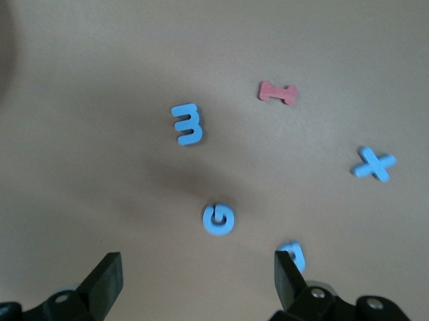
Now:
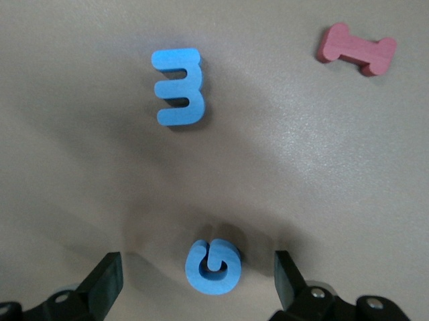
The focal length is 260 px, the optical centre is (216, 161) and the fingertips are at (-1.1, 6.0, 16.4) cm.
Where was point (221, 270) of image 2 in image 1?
[223, 221]
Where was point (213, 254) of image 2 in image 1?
[217, 211]
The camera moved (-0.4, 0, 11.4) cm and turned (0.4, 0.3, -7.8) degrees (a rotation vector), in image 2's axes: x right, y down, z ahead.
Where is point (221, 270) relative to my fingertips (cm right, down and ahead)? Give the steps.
In image 1: (223, 221)
Lens distortion: small
Corrected for the turn = (223, 221) rotated by (-0.4, -0.3, 7.8) degrees = (213, 223)
Parallax in y = 223 - 270 = -47 px
Pixels from centre = 223 - 161 = 62 px
Depth = (focal length * move down - pixels from centre * move ahead) / parallax = (260 * 0 - 62 * 11.4) / (-47) = (0 - 706.8) / (-47) = -706.8 / (-47) = 15.0 cm
Right of the camera = (x - centre x) * depth / focal length = (221 - 216) * 15.0 / 260 = 0.3 cm
Down from the camera = (y - centre y) * depth / focal length = (270 - 161) * 15.0 / 260 = 6.3 cm
From the fingertips = (right, down, depth) - fingertips = (0.3, 6.3, 15.0) - (-1.1, 6.0, 16.4) = (1.4, 0.3, -1.4) cm
Between the fingers? yes
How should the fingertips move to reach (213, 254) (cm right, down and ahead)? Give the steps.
In image 1: (217, 211)
Lens distortion: small
Corrected for the turn = (217, 211) rotated by (-0.4, -0.3, 7.8) degrees = (209, 212)
Parallax in y = 212 - 254 = -42 px
Pixels from centre = 212 - 161 = 51 px
Depth = (focal length * move down - pixels from centre * move ahead) / parallax = (260 * 0 - 51 * 11.4) / (-42) = (0 - 581.4) / (-42) = -581.4 / (-42) = 13.8 cm
Right of the camera = (x - centre x) * depth / focal length = (213 - 216) * 13.8 / 260 = -0.2 cm
Down from the camera = (y - centre y) * depth / focal length = (254 - 161) * 13.8 / 260 = 4.9 cm
From the fingertips = (right, down, depth) - fingertips = (-0.2, 4.9, 13.8) - (-1.1, 6.0, 16.4) = (0.9, -1.1, -2.6) cm
Between the fingers? maybe
